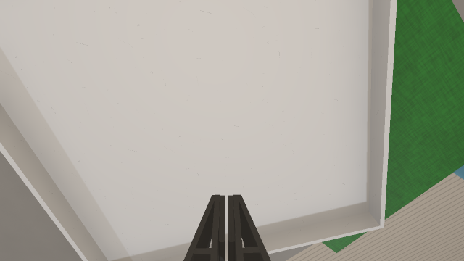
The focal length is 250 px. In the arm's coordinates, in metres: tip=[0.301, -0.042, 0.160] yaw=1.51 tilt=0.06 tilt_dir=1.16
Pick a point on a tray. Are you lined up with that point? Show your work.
Tray: at (198, 117)
Going straight down, the gripper lands at: (218, 109)
Error right in the picture ~ -0.018 m
Error up in the picture ~ -0.007 m
Picture right, in the arm's axes = (cos(yaw), sin(yaw)) = (cos(1.51), sin(1.51)) = (0.061, 0.998)
Picture up, in the arm's axes = (-sin(yaw), cos(yaw)) = (-0.998, 0.061)
Move = error right * picture right + error up * picture up = -0.018 * (0.061, 0.998) + (-0.007) * (-0.998, 0.061) = (0.006, -0.018) m
Target = tip + move = (0.301, -0.042) + (0.006, -0.018) = (0.307, -0.060) m
Distance to move = sqrt(0.006**2 + (-0.018)**2) = 0.019 m
Lined up (within 0.02 m)? 0.019 < 0.02, so yes
